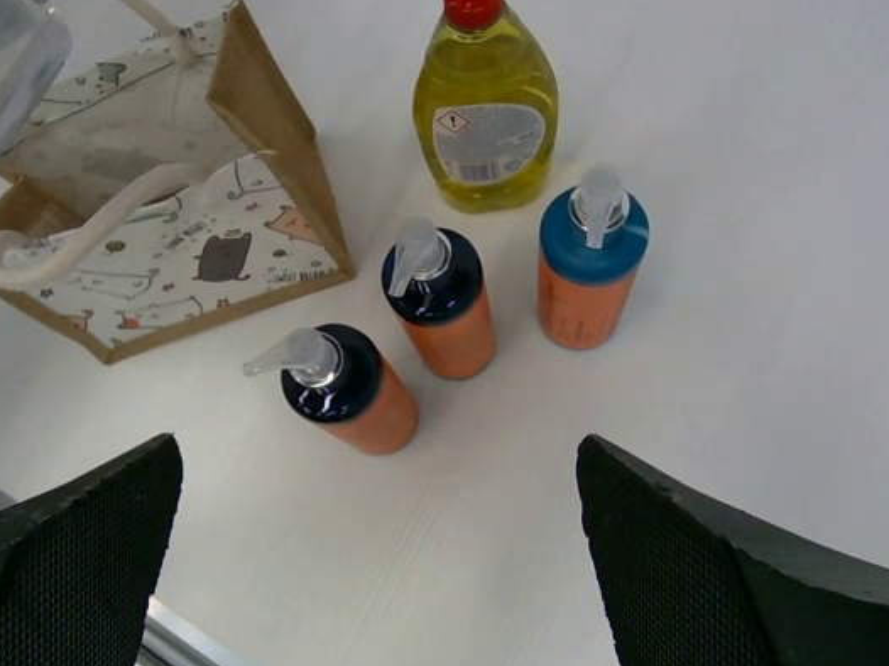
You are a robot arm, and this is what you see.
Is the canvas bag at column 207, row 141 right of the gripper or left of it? left
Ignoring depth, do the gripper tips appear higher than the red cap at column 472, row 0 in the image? no
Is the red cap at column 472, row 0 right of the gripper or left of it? right
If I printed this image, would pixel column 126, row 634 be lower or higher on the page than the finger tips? lower
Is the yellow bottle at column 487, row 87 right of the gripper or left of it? right
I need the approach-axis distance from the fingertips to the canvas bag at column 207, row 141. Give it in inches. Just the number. 14.5
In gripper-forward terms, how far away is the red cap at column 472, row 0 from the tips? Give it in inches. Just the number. 10.4
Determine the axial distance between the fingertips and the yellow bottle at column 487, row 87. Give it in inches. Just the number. 11.0
